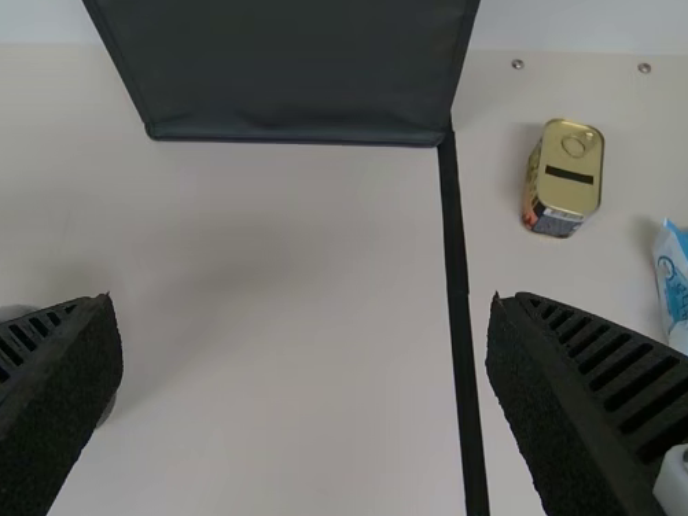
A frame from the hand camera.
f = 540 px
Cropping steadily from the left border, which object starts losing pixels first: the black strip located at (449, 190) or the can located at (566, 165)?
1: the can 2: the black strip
2
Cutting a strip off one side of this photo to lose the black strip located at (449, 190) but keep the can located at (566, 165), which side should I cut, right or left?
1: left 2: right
1
